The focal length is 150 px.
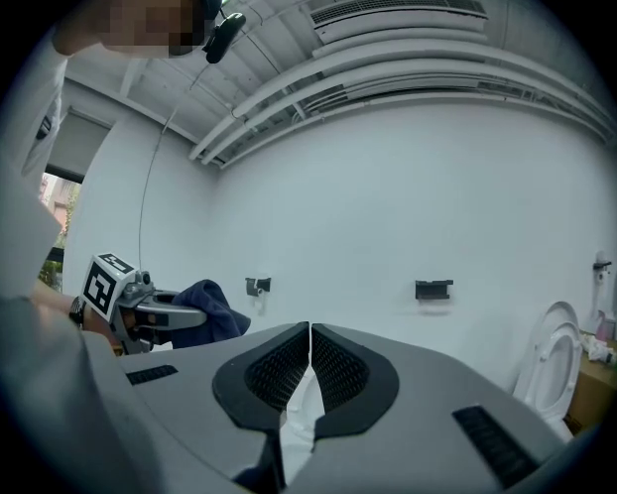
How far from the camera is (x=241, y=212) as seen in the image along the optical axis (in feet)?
4.657

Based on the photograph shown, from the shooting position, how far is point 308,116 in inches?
45.97

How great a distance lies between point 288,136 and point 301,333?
176.8cm

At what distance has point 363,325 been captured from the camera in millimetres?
743

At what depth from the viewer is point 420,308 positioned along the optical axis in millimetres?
630

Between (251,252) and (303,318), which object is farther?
(251,252)

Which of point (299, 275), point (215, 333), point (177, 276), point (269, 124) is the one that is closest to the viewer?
point (215, 333)

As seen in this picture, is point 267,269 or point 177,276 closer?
point 267,269

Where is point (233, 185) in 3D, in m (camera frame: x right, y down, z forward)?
(-0.887, -0.737, 1.617)

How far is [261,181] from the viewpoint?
138.1 centimetres

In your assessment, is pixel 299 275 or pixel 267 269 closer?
pixel 299 275

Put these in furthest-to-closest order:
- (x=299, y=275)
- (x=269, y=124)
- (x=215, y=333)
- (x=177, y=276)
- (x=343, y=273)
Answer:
(x=269, y=124)
(x=177, y=276)
(x=299, y=275)
(x=343, y=273)
(x=215, y=333)

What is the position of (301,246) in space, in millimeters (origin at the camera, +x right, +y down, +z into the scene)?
(-51, -3, 1025)

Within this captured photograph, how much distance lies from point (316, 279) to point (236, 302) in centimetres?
80.8

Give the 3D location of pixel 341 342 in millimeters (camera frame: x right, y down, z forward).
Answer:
(19, 55, 76)

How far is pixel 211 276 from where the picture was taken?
1490 mm

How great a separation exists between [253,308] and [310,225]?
79.3cm

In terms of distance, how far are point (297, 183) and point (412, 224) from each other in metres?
0.884

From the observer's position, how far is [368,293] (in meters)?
0.770

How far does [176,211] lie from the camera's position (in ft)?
4.445

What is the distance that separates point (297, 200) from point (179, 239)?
1387mm

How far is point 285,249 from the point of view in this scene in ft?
3.558

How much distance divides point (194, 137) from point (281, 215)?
1.543 m
